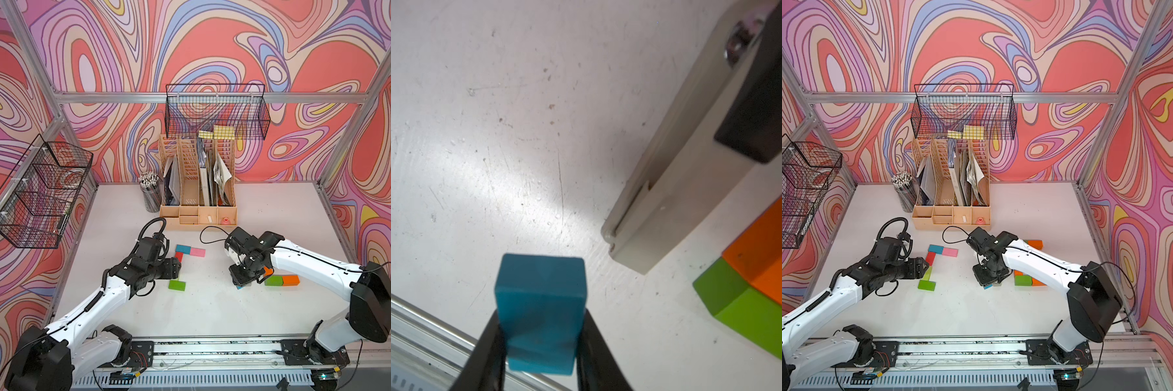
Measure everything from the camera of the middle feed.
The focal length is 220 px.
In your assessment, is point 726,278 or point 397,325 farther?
point 397,325

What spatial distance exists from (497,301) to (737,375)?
257mm

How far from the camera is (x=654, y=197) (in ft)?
0.41

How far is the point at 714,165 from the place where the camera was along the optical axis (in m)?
0.11

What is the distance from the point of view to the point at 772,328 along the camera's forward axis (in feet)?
0.55

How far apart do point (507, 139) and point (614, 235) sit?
9.9cm

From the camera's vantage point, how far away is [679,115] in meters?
0.14

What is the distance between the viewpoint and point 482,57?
132 mm

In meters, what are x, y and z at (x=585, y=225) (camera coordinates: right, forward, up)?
(-0.002, 0.174, -0.022)

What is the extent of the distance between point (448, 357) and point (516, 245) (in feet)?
0.54

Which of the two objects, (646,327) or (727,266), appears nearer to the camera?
(727,266)

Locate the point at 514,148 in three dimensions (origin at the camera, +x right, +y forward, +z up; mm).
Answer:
(-53, 152, 32)

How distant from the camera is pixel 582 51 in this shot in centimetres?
13.5

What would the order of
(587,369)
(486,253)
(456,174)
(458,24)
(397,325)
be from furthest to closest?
(397,325) > (486,253) > (456,174) > (458,24) > (587,369)

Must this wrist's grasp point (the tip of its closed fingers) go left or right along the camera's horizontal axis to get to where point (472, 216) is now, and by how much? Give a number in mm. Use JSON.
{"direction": "left", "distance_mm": 78}

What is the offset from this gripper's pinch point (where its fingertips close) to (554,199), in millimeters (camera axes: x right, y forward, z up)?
(-8, 73, 47)

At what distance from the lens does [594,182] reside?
0.16 metres

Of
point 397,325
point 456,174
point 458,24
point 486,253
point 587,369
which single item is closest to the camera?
point 587,369

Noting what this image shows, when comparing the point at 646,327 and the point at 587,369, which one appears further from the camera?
the point at 646,327

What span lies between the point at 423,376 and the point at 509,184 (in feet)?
0.84

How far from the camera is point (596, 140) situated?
0.15 meters

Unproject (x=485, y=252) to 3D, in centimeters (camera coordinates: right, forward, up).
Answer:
(-8.9, 17.9, -4.7)

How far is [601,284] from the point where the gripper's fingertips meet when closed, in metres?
0.10

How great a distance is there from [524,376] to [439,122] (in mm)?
249

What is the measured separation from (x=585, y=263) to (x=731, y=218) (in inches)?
4.26

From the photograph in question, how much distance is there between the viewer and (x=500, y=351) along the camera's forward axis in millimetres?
75

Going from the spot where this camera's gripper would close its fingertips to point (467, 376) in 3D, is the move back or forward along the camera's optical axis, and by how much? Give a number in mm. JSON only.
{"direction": "back", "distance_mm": 39}
